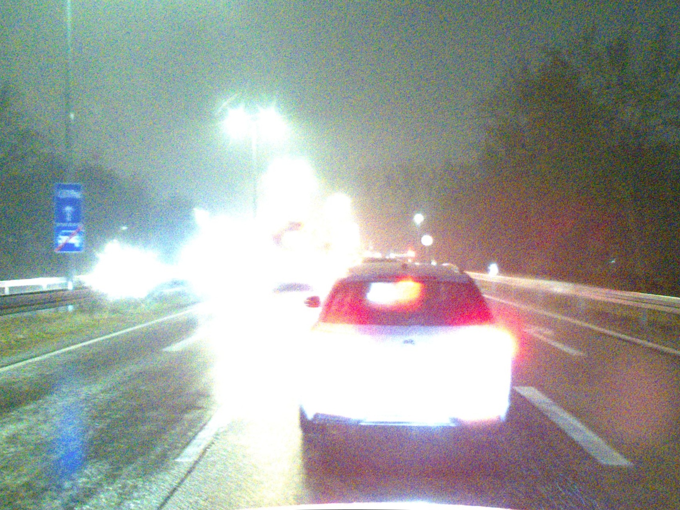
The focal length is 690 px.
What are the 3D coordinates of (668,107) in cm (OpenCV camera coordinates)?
(1146, -491, 2375)

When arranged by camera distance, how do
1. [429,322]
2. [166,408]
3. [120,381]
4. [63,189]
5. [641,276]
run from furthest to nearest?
[641,276]
[63,189]
[120,381]
[166,408]
[429,322]

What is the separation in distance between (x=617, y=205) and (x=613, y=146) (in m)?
1.94

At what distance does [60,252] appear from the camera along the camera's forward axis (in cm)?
1571

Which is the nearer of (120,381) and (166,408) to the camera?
(166,408)

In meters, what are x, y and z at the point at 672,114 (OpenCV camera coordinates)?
(11.82, -4.75, 24.16)

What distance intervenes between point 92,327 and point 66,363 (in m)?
4.62

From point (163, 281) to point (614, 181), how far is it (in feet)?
56.6

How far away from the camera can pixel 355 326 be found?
5161mm

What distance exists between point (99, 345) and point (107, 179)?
5.35m

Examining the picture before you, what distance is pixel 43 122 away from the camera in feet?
50.8

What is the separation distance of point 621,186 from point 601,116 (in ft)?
9.65

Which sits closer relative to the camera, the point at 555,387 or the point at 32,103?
the point at 555,387

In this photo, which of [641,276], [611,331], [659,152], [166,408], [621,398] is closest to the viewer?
[166,408]

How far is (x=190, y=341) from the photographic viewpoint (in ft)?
41.1

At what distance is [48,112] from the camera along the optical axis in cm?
1544

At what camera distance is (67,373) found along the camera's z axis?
356 inches

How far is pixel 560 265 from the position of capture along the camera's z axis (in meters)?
36.4

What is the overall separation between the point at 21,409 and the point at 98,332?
704 centimetres

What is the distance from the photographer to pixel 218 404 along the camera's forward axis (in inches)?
287

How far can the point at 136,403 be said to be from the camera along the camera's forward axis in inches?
285

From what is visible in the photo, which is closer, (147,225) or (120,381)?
(120,381)

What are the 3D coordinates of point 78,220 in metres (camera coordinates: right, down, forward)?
(-5.98, -0.76, 15.81)
